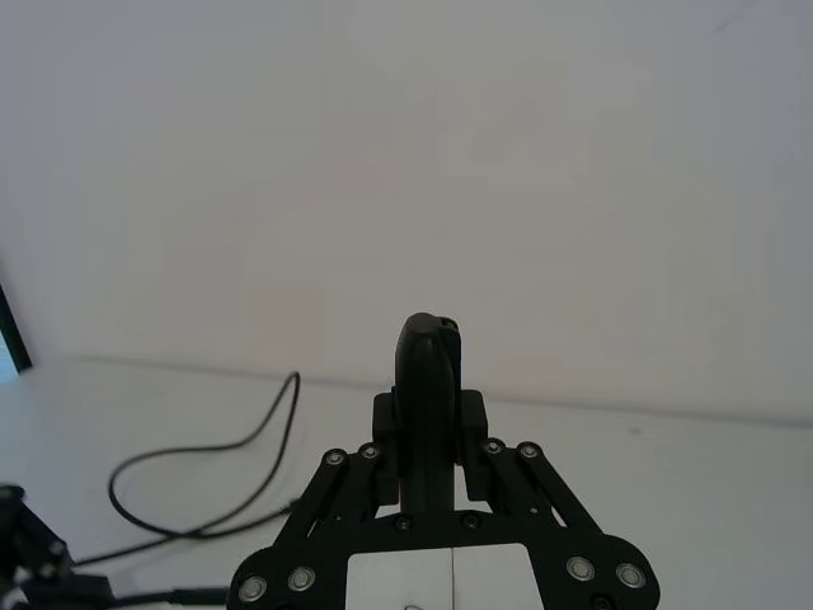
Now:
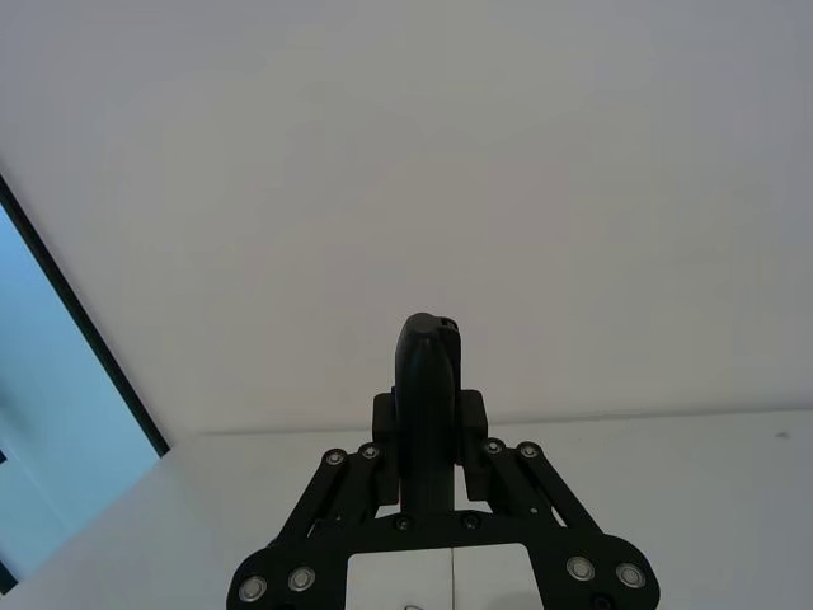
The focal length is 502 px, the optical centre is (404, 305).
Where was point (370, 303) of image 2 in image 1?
[282, 215]
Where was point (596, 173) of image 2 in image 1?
[528, 135]
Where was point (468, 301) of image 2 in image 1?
[380, 235]
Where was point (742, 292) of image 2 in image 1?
[626, 281]
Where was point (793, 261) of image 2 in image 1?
[672, 260]
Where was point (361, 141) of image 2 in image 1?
[313, 40]
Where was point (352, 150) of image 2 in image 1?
[301, 47]
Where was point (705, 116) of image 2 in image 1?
[633, 105]
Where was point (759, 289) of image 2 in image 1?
[639, 280]
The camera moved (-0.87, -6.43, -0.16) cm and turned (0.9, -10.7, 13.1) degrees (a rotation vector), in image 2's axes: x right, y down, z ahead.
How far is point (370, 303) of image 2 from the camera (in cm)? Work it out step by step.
Match in image 1: (282, 215)
Lens distortion: small
Without the rotation = (282, 215) rotated by (-0.9, 10.7, -13.1) degrees = (362, 244)
Shift in y = 244 - 303 = -59 px
Pixels from centre = 244 - 305 = -61 px
Depth = (focal length * move down - pixels from centre * move ahead) / shift = (502 * (-6.43) - (-61) * (-0.16)) / (-59) = (-3227.86 - 9.76) / (-59) = -3237.62 / (-59) = 54.9 cm
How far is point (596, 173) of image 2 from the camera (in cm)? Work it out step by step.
Match in image 1: (528, 135)
Lens distortion: small
Without the rotation = (528, 135) rotated by (-0.9, 10.7, -13.1) degrees = (587, 98)
Shift in y = 98 - 173 = -75 px
Pixels from centre = 98 - 305 = -207 px
Depth = (focal length * move down - pixels from centre * move ahead) / shift = (502 * (-6.43) - (-207) * (-0.16)) / (-75) = (-3227.86 - 33.12) / (-75) = -3260.98 / (-75) = 43.5 cm
